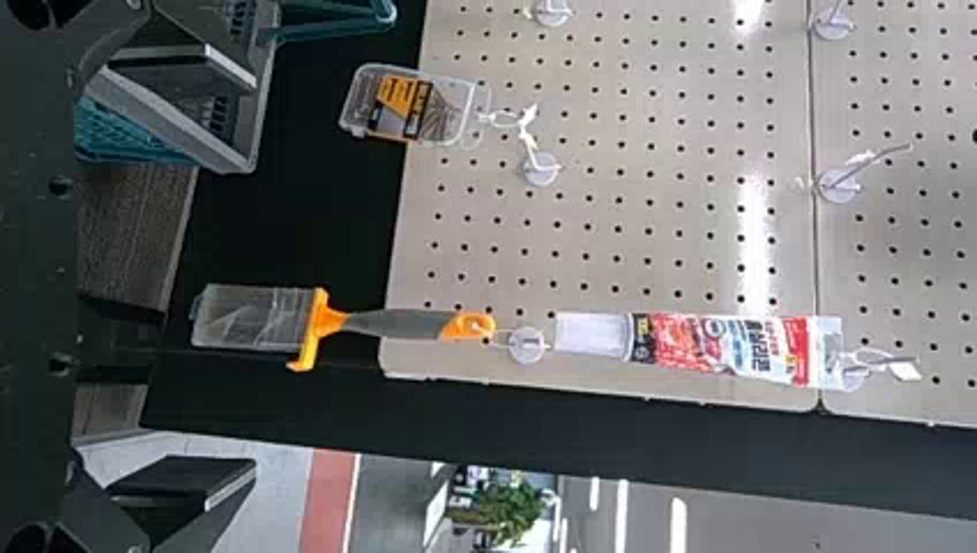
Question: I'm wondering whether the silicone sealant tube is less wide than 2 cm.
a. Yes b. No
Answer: b. No

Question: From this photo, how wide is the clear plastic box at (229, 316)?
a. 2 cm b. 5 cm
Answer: b. 5 cm

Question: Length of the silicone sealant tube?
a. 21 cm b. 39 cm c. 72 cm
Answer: a. 21 cm

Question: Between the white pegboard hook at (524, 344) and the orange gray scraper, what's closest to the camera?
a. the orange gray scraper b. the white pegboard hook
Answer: a. the orange gray scraper

